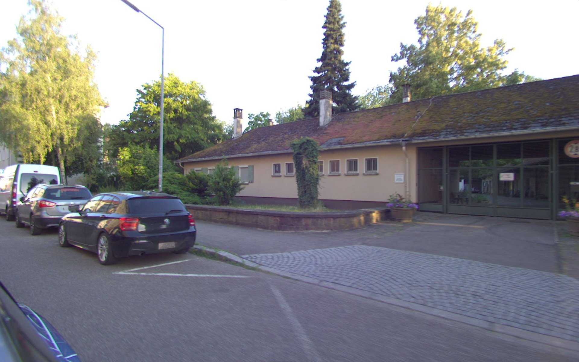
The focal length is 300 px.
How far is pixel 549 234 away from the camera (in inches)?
314

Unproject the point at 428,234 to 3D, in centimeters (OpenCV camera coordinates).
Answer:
(392, 144, 818)

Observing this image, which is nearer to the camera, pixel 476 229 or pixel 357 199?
pixel 476 229

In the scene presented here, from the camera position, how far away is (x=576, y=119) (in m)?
10.1

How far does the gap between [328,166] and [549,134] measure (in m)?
9.29

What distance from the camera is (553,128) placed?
10208 mm

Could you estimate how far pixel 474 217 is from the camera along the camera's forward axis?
11715 mm

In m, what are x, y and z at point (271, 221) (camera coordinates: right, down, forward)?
(-0.41, 1.21, 9.07)

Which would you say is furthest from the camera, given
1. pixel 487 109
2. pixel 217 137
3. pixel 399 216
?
pixel 217 137

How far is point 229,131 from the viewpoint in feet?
185

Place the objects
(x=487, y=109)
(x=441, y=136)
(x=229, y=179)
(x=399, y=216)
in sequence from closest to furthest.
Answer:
(x=399, y=216) < (x=441, y=136) < (x=487, y=109) < (x=229, y=179)

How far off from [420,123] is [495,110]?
2.94 metres

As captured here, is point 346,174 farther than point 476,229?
Yes

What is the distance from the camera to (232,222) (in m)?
10.3

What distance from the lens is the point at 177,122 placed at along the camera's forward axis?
109ft

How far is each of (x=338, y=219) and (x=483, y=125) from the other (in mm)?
7966

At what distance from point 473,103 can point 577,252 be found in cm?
1037

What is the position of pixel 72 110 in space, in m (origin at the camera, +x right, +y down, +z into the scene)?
(-22.24, -7.04, 31.53)

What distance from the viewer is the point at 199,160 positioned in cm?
2388

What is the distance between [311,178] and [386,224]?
459 cm

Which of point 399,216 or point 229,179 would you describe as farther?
point 229,179

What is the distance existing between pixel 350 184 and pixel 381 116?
4.86 m

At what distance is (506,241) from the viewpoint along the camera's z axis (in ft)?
23.6
